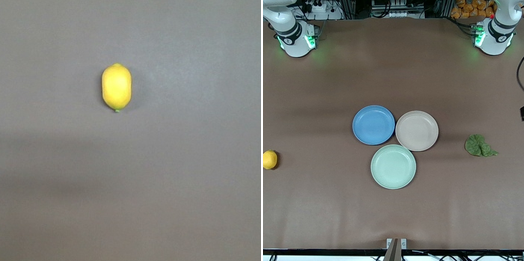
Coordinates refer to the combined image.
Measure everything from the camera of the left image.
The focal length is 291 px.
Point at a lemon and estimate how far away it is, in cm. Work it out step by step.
Pixel: (116, 86)
Edge pixels: (116, 62), (116, 111)
Apparent size = 111 − 62 = 49 px
True size ≈ 9.3 cm
Distance = focal length × true size ÷ apparent size = 291 × 9.3 ÷ 49 = 55.2 cm
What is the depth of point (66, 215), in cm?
67.3
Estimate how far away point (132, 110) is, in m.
0.61
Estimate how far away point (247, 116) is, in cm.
60.4
